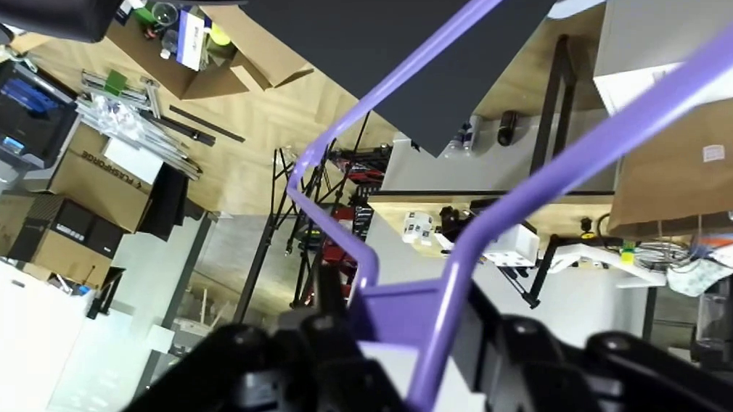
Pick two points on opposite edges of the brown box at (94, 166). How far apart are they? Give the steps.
Real size ≈ 52.4 cm
Opposite edges: (79, 203), (106, 138)
Apparent size = √((106 − 79)² + (203 − 138)²) = 70 px
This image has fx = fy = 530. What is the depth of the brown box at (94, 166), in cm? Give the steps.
Depth = focal length × real size ÷ apparent size = 530 × 52.4 ÷ 70 = 396.7 cm
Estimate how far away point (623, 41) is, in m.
1.222
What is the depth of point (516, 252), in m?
1.712
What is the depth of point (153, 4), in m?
2.002
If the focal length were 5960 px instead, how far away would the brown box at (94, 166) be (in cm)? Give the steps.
Depth = focal length × real size ÷ apparent size = 5960 × 52.4 ÷ 70 = 4461.5 cm
